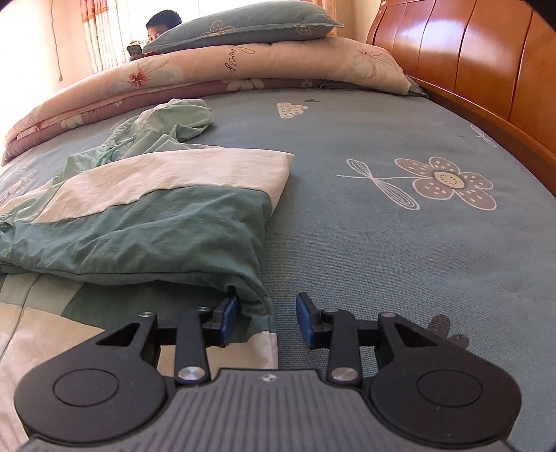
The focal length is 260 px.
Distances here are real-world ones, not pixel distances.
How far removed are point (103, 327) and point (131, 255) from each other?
67mm

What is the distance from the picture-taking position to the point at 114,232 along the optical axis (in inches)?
6.97

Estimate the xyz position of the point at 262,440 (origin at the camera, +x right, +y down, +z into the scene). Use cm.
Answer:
(-0.1, 3.8, 3.9)

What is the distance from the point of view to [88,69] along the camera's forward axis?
1725 millimetres

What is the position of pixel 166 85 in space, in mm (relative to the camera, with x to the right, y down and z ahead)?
(-346, -523, 716)

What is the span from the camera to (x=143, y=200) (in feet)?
0.677

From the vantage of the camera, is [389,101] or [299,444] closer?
[299,444]

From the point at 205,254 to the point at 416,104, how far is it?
77.4cm

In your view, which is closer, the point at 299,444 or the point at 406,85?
the point at 299,444

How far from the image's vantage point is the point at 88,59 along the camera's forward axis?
165.2 cm

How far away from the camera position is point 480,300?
155 millimetres

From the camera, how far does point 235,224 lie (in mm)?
178

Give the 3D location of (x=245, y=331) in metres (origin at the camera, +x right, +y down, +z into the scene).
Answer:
(-0.014, 0.058, 0.156)

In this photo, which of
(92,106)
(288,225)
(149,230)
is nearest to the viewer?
(149,230)

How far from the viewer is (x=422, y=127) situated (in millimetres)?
448

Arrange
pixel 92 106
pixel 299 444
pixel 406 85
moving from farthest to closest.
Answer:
pixel 92 106 → pixel 406 85 → pixel 299 444

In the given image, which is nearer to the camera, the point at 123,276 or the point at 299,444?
the point at 299,444

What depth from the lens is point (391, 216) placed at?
0.242 meters

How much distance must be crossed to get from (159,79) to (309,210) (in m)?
0.779

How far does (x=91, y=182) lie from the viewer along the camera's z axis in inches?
10.39

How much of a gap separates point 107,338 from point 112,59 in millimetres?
2790

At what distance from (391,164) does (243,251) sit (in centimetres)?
27.4

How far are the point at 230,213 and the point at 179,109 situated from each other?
346 millimetres
